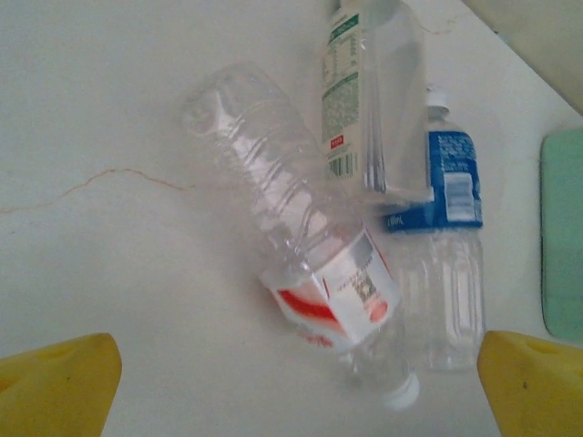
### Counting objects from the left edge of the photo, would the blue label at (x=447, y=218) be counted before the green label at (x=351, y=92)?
no

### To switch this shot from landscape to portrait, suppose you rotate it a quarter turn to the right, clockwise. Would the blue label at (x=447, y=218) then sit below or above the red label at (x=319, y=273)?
below

